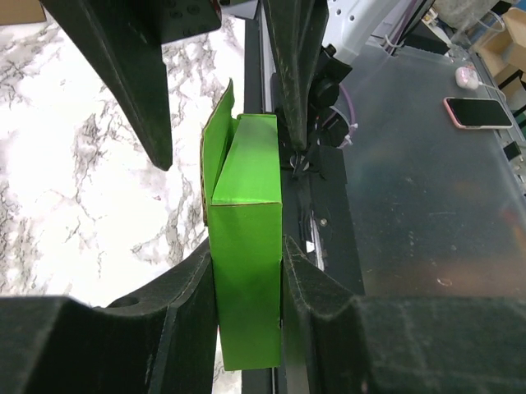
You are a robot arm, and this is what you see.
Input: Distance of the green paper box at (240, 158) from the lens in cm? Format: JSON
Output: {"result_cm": 13.5}
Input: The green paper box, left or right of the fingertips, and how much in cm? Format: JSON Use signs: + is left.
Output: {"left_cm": 0.4}
